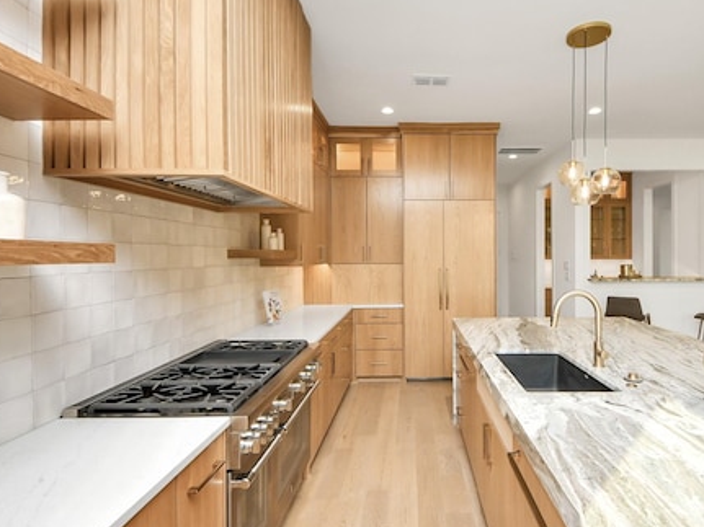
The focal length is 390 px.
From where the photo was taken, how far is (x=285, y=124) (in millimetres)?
2259

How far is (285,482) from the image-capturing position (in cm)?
204

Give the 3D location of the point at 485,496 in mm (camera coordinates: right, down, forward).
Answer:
(680, 1159, 1883)

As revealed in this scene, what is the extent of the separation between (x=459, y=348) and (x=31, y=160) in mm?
2413

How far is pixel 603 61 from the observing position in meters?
2.69

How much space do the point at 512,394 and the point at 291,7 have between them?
231 centimetres

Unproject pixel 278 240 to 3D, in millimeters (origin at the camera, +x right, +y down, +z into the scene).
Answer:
(-520, -180, 3168)

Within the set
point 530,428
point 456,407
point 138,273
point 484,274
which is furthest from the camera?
point 484,274

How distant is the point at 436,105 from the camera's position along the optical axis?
12.3 feet

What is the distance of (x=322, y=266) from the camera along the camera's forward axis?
184 inches

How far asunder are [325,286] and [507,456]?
3419mm

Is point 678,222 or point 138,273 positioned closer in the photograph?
point 138,273

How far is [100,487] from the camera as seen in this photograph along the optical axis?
1.06m

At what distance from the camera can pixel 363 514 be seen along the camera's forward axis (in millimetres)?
2195

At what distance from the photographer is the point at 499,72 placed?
300cm

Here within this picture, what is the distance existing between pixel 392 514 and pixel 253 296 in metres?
1.75

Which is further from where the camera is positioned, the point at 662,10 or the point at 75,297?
the point at 662,10

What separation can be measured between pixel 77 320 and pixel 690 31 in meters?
3.69

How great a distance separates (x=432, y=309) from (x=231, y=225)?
94.5 inches

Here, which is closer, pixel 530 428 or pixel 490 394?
pixel 530 428

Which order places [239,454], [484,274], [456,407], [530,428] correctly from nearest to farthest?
[530,428] < [239,454] < [456,407] < [484,274]

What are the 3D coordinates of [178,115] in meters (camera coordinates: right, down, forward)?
(-0.59, -0.53, 1.51)

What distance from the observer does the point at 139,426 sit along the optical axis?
1.41 metres
